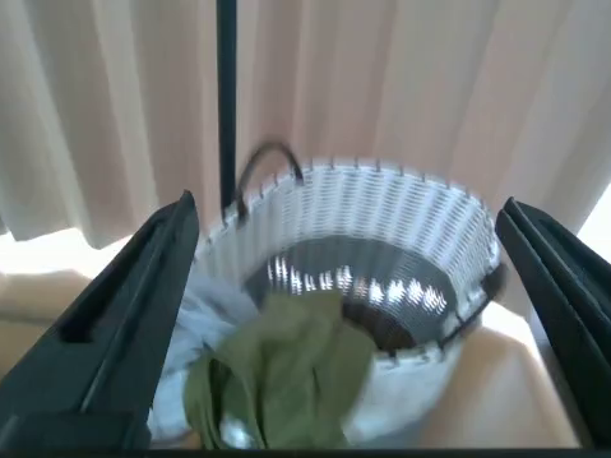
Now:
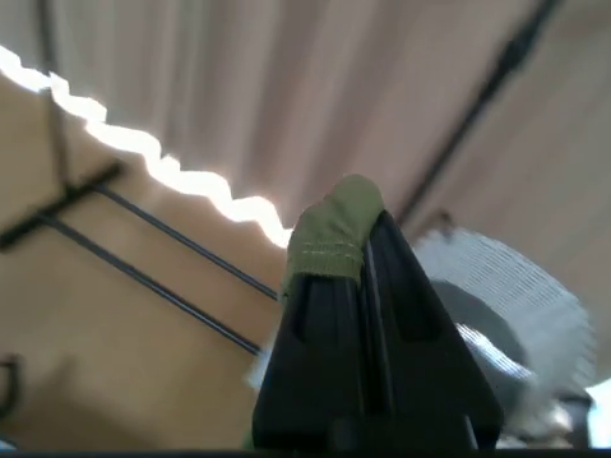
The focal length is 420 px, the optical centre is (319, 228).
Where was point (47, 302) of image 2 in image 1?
out of view
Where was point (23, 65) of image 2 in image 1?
out of view
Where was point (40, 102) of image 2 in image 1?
out of view
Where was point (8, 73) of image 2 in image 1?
out of view
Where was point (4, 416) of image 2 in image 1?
out of view
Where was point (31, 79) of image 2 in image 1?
out of view
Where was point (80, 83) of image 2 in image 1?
out of view
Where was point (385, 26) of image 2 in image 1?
out of view
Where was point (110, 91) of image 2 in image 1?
out of view
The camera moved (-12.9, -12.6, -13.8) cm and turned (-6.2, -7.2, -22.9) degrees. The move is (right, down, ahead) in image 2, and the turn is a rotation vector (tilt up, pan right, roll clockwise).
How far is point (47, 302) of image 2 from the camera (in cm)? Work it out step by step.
Match in image 1: out of view, so can't triangulate
Estimated depth: about 83.3 cm
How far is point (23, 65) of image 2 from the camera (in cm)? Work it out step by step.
Match in image 1: out of view, so can't triangulate
Estimated depth: about 111.6 cm
